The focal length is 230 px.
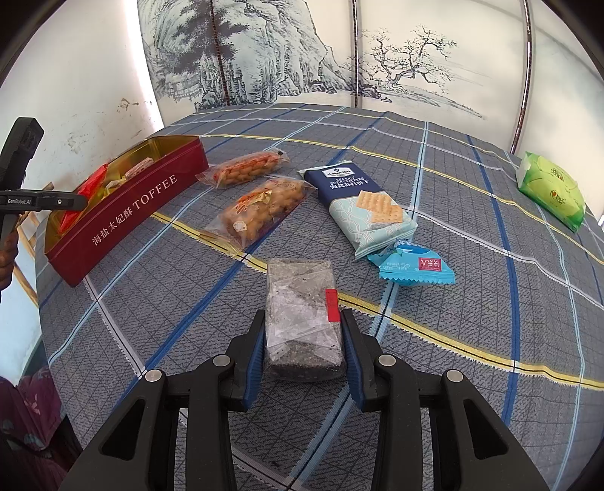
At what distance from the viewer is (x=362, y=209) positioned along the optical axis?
174 mm

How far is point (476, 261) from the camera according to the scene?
0.495 ft

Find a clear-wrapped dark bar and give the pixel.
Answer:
(302, 321)

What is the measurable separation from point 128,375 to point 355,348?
143 mm

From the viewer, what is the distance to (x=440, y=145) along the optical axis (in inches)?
12.56

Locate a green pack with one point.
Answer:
[551, 189]

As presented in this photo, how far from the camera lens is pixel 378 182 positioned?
0.227 metres

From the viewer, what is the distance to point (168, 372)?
0.110 m

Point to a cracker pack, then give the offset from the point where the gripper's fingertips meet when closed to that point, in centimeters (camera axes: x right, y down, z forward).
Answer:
[362,204], offset (4.7, -7.8, 5.0)

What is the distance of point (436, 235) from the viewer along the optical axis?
0.172 meters

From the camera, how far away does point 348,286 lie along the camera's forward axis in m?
0.147

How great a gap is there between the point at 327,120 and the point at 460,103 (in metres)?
0.402

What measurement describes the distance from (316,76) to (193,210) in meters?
0.639

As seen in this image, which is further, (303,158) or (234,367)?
(303,158)

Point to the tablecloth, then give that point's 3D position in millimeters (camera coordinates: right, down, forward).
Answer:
(491, 302), at (136, 34, 125)

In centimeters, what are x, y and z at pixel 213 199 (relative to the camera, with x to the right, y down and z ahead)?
(-9.3, -5.9, 22.6)

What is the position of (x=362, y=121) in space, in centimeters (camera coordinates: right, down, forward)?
(11.8, -26.7, 39.5)

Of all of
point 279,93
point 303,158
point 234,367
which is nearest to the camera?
point 234,367

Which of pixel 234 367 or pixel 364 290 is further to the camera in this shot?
pixel 364 290

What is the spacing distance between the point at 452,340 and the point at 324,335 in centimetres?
8.3

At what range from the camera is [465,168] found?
261 millimetres

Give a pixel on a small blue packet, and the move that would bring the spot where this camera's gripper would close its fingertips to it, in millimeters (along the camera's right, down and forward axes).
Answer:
(415, 266), offset (61, -31, -12)
